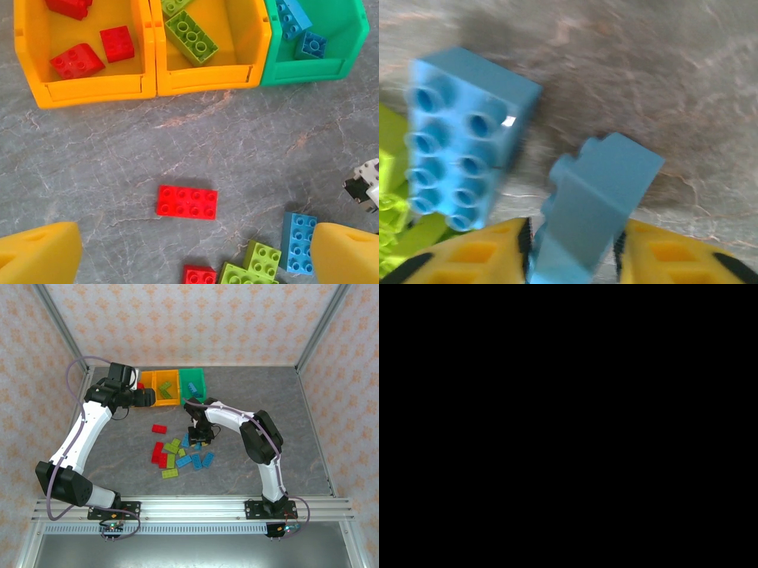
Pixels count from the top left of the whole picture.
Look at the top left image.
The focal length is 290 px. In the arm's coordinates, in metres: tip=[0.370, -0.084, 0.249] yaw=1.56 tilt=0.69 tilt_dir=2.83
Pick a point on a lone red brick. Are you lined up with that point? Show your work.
Lone red brick: pixel (187, 201)
Where the gripper would land if lowered straight down: (147, 203)
Gap right in the image: about 0.040 m
Gap up in the image: about 0.001 m
Image right, in the arm's axes = (cos(yaw), sin(yaw)) = (cos(1.56), sin(1.56)) = (0.011, 1.000)
Image up, in the arm's axes = (-sin(yaw), cos(yaw)) = (-1.000, 0.011)
Move = gap right * image right + gap up * image up = 0.040 * (0.011, 1.000) + 0.001 * (-1.000, 0.011) = (-0.001, 0.040) m
New position = tip + move = (0.370, -0.084) + (-0.001, 0.040) = (0.369, -0.044) m
Distance to move = sqrt((-0.001)^2 + 0.040^2) = 0.040 m
Lined up (within 0.02 m)? 0.040 >= 0.02, so no
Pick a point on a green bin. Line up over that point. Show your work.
Green bin: pixel (305, 69)
Where the gripper would land if lowered straight down: (147, 203)
Gap right in the image: about 0.179 m
Gap up in the image: about 0.150 m
Image right, in the arm's axes = (cos(yaw), sin(yaw)) = (cos(1.56), sin(1.56)) = (0.011, 1.000)
Image up, in the arm's axes = (-sin(yaw), cos(yaw)) = (-1.000, 0.011)
Move = gap right * image right + gap up * image up = 0.179 * (0.011, 1.000) + 0.150 * (-1.000, 0.011) = (-0.148, 0.181) m
New position = tip + move = (0.370, -0.084) + (-0.148, 0.181) = (0.222, 0.097) m
Distance to move = sqrt((-0.148)^2 + 0.181^2) = 0.234 m
Already lined up (within 0.02 m)? 0.234 >= 0.02, so no
